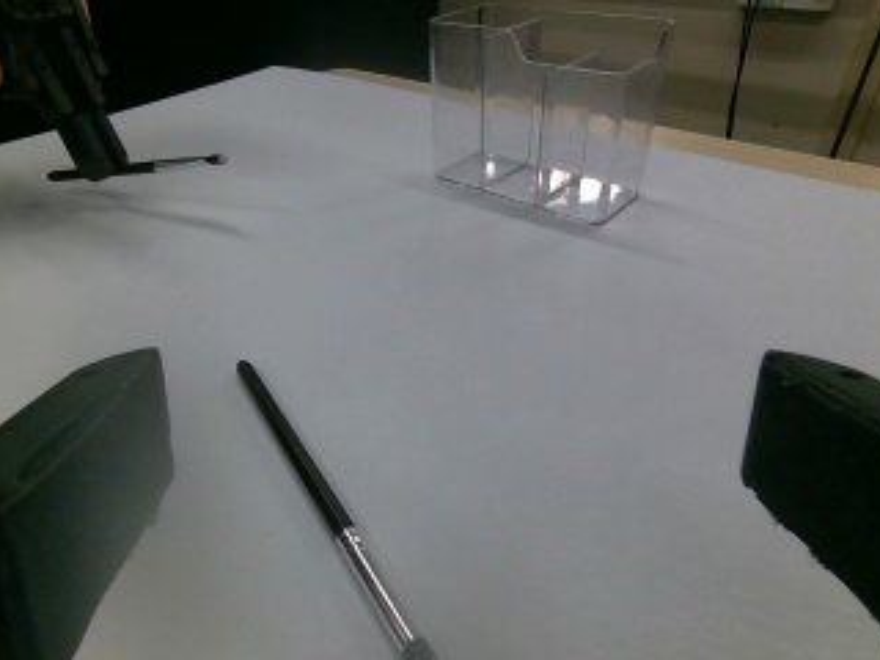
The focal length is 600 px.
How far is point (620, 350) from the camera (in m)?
0.26
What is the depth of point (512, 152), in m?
0.36
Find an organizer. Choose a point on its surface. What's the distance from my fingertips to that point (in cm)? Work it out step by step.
Where the fingertips would meet: at (447, 363), depth ≈ 11.2 cm
Organizer: at (545, 75), depth ≈ 31.9 cm
Ahead = object depth - fingertip depth = 31.9 - 11.2 = 20.7 cm
Right of the fingertips ≈ 6.9 cm
Down from the fingertips ≈ -14.2 cm
Distance = sqrt(ahead^2 + right^2 + down^2) = sqrt(20.7^2 + 6.9^2 + (-14.2)^2) = 26.0 cm
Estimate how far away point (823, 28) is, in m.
1.18
